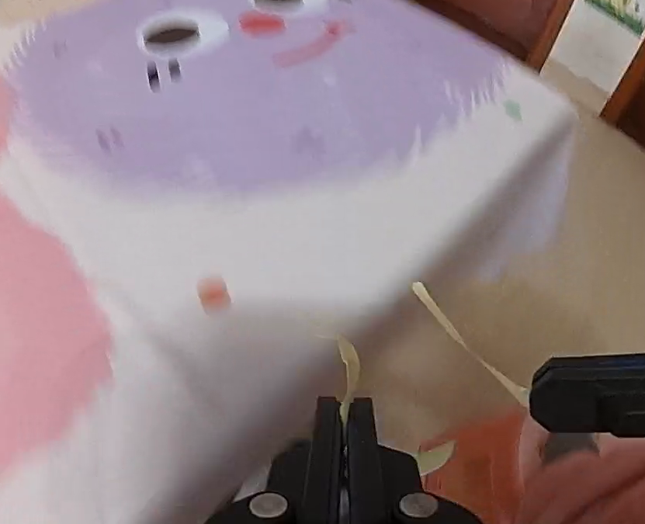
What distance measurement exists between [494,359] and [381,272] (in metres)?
0.886

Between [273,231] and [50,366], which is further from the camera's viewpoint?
[273,231]

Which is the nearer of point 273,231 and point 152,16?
point 273,231

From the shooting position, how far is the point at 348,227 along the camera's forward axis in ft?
0.754

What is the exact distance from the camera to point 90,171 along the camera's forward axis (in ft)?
0.745

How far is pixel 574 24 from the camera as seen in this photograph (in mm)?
1533

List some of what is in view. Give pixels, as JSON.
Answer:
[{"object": "thin pale yellow strip", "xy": [348, 362]}]

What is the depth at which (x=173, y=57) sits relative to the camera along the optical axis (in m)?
0.290

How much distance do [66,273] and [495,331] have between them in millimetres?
1004

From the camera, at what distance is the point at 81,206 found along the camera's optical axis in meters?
0.215

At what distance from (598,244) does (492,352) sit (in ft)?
1.909

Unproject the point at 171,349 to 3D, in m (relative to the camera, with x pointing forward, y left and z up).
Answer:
(0.182, 0.061, -0.035)

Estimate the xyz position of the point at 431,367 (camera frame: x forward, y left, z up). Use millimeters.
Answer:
(977, -230, -224)

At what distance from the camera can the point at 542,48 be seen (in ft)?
5.582

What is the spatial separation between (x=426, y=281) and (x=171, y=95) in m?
0.185

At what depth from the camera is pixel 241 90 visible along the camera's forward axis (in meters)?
0.278

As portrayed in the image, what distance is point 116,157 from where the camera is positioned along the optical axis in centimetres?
23.5

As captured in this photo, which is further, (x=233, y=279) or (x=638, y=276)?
(x=638, y=276)
